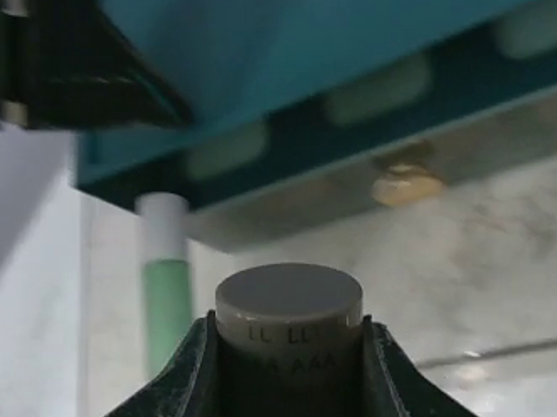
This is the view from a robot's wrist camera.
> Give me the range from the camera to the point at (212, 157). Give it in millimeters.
440 mm
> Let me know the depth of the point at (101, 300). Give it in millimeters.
581 mm
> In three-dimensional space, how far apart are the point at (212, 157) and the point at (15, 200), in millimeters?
352 mm
